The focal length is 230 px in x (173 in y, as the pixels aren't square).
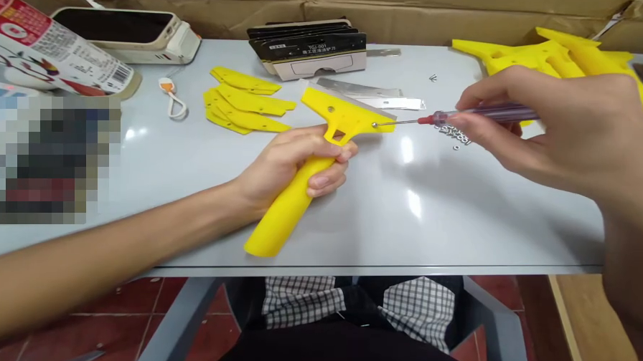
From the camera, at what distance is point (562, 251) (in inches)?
7.97

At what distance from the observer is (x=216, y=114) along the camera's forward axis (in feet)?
0.97

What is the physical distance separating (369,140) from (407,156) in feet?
0.17

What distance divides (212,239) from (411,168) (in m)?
0.21

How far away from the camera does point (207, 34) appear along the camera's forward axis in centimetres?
33.8

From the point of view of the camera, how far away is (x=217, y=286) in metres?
0.49

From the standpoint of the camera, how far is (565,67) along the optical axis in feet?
0.70

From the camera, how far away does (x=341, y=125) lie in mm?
199

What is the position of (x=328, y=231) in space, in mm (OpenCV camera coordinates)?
(9, 66, 246)

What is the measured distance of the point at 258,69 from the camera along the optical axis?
30.8 centimetres

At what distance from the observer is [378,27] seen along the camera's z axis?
0.911ft

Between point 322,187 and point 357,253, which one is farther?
point 357,253

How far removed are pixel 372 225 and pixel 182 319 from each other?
0.39 metres

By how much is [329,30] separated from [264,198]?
0.764 feet

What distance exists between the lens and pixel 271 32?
23.3cm

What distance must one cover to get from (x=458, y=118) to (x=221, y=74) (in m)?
0.32

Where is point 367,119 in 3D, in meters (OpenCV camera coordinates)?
(0.044, -0.077, 0.204)

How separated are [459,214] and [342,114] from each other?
180 mm

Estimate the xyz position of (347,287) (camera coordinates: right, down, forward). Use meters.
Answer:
(0.060, 0.280, 0.507)
